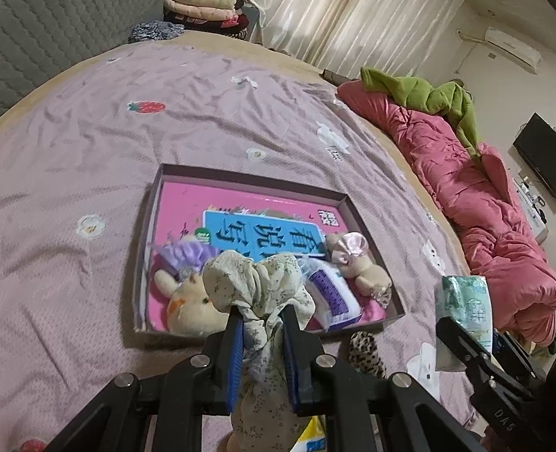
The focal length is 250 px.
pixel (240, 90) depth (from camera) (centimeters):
57.8
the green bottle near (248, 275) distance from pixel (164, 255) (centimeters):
not in view
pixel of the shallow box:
(251, 181)
